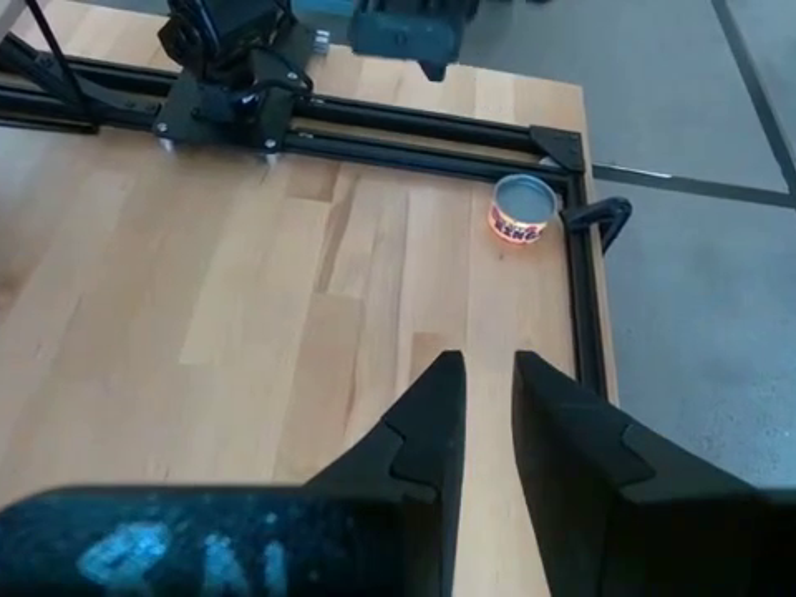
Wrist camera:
Question: Would the small tin at 523,201 make it through a 0.042 metres-wide passage? Reply YES or NO.
Answer: NO

Question: How far is the black frame rail from me, looking through this camera? Measure in m. Just the number.
Answer: 0.538

Question: From this vantage point, how far off is the small tin at 523,201? Measure in m. Just the number.
Answer: 0.536

Question: Based on this photo, what's the distance between the small tin at 523,201 and the black frame rail at 40,90? Measure in m. Just the number.
Answer: 0.501

